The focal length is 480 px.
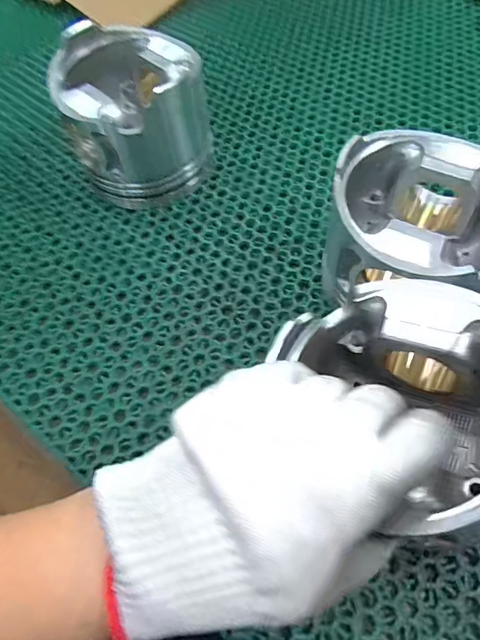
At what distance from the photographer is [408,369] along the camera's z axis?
24.3cm

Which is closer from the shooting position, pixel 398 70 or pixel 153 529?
pixel 153 529

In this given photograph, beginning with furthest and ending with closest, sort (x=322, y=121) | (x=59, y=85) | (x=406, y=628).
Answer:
(x=322, y=121) → (x=59, y=85) → (x=406, y=628)

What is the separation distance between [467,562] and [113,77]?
0.429 m

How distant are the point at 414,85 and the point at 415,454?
1.333 ft

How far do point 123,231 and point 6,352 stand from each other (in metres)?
0.130

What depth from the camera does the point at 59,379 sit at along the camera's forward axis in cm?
32.9

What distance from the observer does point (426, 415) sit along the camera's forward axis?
0.633 feet

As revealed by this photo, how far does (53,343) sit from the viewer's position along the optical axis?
343mm

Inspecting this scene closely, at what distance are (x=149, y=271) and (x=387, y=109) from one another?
0.887ft

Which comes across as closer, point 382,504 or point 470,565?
point 382,504

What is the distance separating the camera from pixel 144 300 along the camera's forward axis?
35.9 cm

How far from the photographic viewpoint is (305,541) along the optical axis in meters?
0.166

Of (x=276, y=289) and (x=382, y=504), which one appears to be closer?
(x=382, y=504)

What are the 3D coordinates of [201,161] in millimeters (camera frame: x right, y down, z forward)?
(-33, -133, 404)

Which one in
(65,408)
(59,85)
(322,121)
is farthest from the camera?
(322,121)

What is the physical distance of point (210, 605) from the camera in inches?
6.52

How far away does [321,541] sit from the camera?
16.8 centimetres

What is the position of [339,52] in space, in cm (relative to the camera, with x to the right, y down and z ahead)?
(10.2, -27.4, 49.1)

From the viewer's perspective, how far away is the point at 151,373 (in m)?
0.327

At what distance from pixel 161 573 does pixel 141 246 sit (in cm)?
26.9

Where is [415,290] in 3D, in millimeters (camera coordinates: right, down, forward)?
(83, -14, 226)

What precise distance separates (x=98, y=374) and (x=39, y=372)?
4.2 cm
